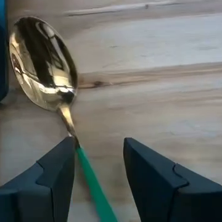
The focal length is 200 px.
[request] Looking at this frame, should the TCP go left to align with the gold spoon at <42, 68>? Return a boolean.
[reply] true
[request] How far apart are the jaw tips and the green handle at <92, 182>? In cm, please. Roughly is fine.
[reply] roughly 2 centimeters
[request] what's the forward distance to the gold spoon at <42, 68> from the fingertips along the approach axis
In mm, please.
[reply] roughly 22 millimeters
